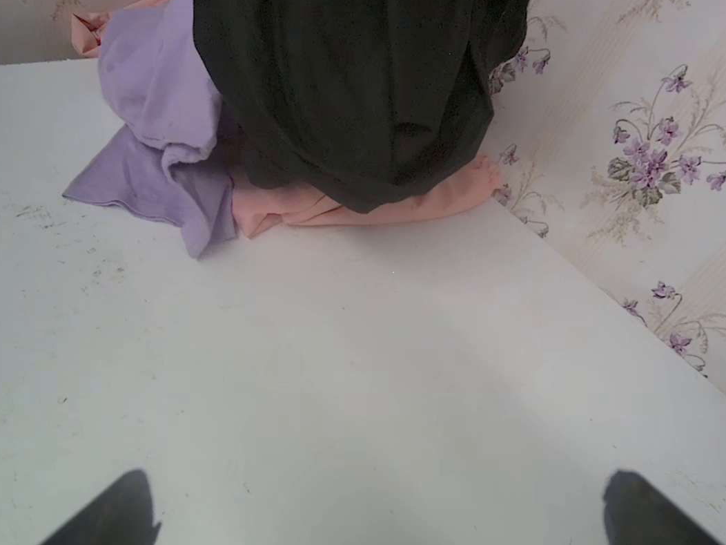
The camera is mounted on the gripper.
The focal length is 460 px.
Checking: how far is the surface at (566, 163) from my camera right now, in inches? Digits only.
20.4
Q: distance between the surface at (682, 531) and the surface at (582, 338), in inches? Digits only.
15.6
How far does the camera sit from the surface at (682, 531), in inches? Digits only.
3.0
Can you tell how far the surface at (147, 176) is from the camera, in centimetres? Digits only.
41.2
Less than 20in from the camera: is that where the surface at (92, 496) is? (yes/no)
Yes
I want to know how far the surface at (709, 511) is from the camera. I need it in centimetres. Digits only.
35.5
